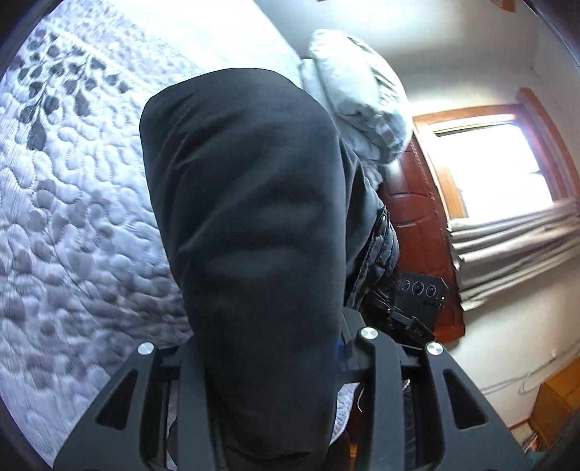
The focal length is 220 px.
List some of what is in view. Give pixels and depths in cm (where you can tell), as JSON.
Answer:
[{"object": "window", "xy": [486, 167]}, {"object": "curtain", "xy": [515, 246]}, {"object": "gray pillow", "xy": [363, 94], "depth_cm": 74.2}, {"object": "quilt", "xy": [73, 225]}, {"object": "black pants", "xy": [247, 217], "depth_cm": 7.3}]

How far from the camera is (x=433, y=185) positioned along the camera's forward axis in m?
1.28

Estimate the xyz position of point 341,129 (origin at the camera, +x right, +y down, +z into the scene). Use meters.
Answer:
(0.211, -0.454, 0.839)

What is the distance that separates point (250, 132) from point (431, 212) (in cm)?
150.5

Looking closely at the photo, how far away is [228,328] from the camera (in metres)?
0.07

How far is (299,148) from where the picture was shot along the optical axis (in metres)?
0.08

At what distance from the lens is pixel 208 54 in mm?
327

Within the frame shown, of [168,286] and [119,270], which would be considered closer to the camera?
[119,270]

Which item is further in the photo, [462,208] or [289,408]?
[462,208]

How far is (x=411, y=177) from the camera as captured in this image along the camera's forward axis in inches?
52.41

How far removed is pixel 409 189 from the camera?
1320 mm

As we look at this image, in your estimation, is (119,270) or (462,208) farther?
(462,208)

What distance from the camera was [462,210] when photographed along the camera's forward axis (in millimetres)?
1227

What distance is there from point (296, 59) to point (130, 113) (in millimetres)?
1160

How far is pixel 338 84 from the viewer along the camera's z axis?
2.504 feet

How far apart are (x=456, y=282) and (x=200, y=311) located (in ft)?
4.90

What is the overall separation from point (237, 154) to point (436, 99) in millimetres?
2286

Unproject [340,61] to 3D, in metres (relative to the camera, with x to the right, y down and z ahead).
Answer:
(0.227, -0.819, 0.773)
